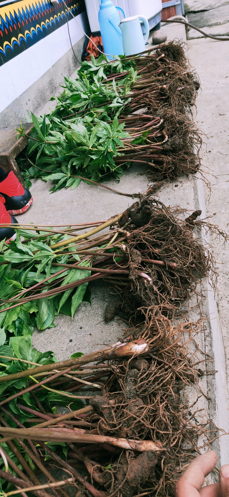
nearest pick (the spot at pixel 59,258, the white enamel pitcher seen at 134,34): The spot at pixel 59,258
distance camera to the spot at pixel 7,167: 1.49 metres
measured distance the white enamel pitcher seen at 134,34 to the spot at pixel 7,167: 1.16 metres
